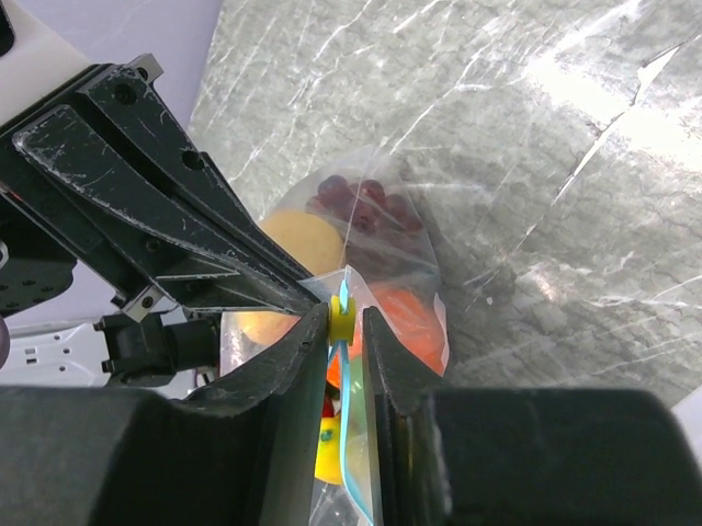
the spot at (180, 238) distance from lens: 16.3 cm
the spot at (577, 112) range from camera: 25.5 cm
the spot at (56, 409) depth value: 3.3 cm
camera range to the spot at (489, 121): 29.6 cm
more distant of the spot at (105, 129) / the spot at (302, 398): the spot at (105, 129)
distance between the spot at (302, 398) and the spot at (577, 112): 24.9 cm
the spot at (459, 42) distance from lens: 31.0 cm
